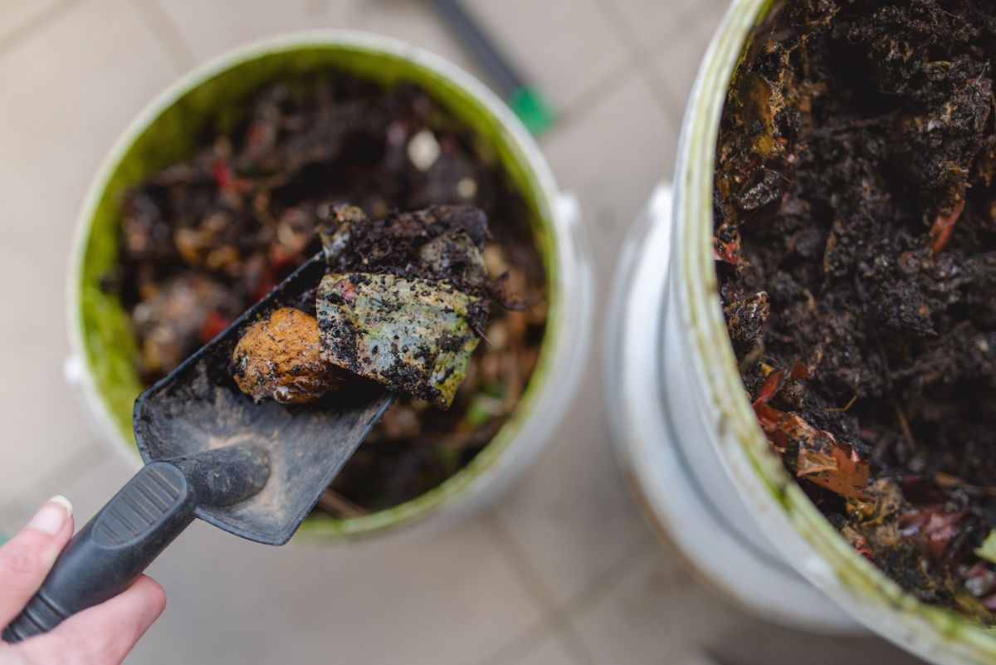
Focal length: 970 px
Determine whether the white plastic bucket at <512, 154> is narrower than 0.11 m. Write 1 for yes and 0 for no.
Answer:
0
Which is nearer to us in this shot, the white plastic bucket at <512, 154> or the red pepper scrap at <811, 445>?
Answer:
the red pepper scrap
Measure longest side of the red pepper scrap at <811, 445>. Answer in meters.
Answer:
0.057 m
